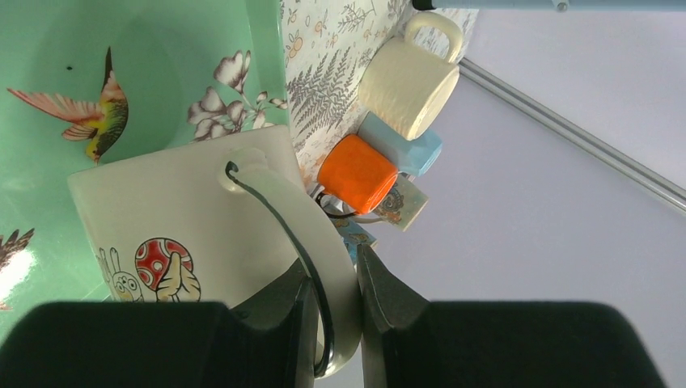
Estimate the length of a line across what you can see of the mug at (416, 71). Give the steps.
Actual size ≈ 12.5 cm
Opposite edges: (380, 117), (455, 24)
Size in the image = √((455 − 380)² + (117 − 24)²) = 119 px
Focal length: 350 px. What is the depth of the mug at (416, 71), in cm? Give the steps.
Depth = focal length × actual size / size in the image = 350 × 12.5 / 119 = 36.8 cm
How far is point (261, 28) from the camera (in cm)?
20.9
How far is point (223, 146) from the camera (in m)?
0.14
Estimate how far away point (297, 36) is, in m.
0.26
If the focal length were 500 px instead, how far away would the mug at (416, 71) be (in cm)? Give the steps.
Depth = focal length × actual size / size in the image = 500 × 12.5 / 119 = 52.5 cm
